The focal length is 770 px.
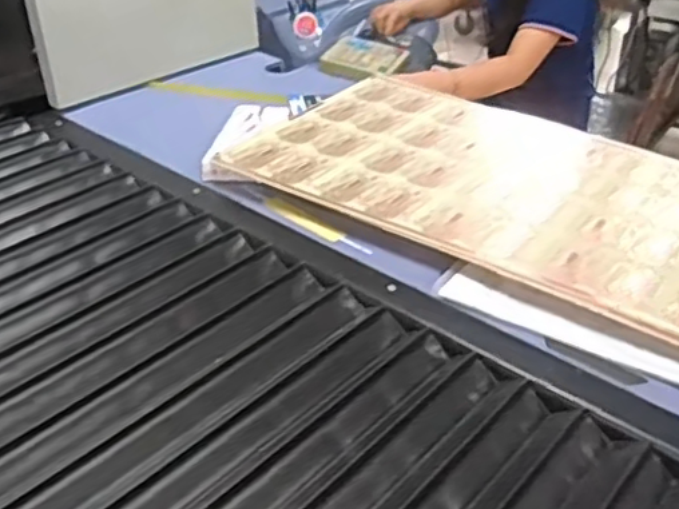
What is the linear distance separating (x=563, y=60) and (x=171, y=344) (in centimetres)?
132.8

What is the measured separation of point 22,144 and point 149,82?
0.690ft

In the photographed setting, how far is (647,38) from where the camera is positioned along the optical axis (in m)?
2.655

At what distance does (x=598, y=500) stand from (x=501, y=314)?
0.638 feet

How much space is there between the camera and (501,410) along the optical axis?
59.5 centimetres

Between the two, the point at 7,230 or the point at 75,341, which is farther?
the point at 7,230

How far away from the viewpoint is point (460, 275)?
0.711m

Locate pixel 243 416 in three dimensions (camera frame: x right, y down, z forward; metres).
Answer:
(-0.072, 0.123, 0.601)

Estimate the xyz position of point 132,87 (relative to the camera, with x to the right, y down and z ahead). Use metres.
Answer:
(-0.291, -0.237, 1.100)

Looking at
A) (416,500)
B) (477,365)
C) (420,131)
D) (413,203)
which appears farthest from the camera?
(420,131)

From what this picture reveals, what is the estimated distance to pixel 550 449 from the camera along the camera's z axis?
1.810 feet

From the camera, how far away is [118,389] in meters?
0.633

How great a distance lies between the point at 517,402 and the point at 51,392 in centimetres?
36.5

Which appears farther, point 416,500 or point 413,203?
point 413,203

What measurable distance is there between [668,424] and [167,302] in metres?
0.432

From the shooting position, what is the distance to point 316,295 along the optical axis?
28.17 inches

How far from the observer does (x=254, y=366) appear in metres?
0.639

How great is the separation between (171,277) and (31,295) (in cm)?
13.2

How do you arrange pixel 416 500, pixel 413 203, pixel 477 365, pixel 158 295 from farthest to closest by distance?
pixel 413 203
pixel 158 295
pixel 477 365
pixel 416 500

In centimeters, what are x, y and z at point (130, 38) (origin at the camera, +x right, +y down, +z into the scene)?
(-29.1, -30.2, 107.9)

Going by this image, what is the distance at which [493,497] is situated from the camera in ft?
1.722

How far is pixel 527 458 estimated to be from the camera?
0.548m

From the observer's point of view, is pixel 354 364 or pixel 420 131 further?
pixel 420 131
